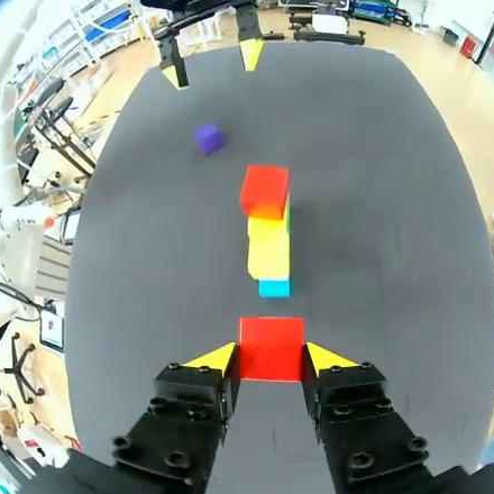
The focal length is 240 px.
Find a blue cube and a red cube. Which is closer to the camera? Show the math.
Blue cube: pixel (270, 287), depth ≈ 23.4 cm
Red cube: pixel (265, 189), depth ≈ 15.9 cm
Comparison: 15.9 < 23.4
Closer to the camera: red cube
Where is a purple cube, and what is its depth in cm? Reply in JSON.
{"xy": [210, 139], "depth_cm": 29.4}
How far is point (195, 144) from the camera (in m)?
0.321
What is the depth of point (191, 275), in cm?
26.9
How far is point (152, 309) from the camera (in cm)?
26.1
